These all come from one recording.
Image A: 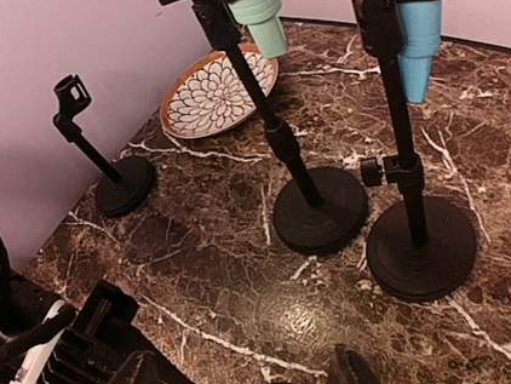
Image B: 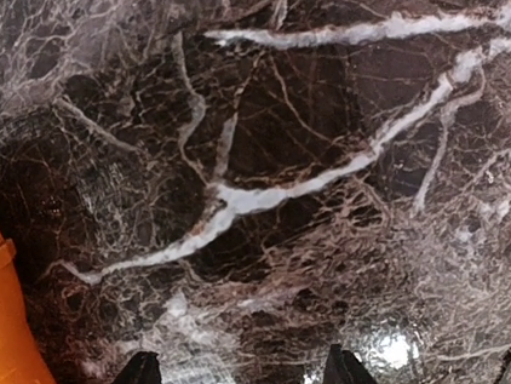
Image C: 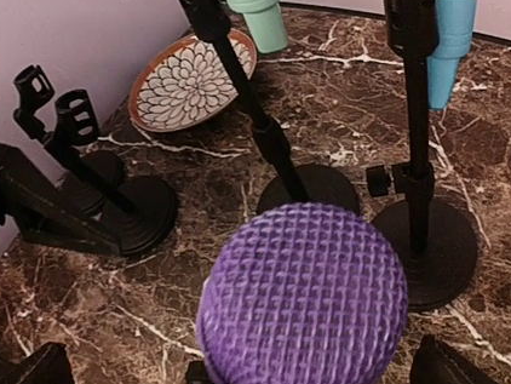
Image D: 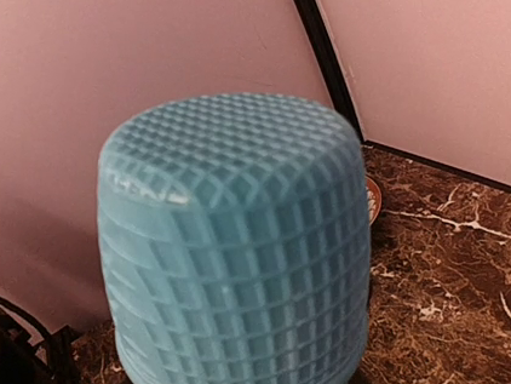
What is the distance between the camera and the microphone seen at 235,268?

45 millimetres

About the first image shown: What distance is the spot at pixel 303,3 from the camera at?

702 millimetres

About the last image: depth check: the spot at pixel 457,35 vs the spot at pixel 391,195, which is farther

the spot at pixel 391,195

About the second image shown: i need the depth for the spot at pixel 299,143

112 millimetres

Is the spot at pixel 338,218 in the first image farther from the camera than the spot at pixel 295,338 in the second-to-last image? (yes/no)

yes

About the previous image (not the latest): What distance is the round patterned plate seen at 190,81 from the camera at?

611 millimetres

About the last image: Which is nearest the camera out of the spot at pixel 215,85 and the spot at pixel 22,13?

the spot at pixel 22,13

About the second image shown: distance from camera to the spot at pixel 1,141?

118 millimetres

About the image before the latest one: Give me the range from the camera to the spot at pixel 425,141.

224 millimetres

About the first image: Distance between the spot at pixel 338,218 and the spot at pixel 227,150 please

220 millimetres

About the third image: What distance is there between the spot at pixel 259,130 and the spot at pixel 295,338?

253 millimetres

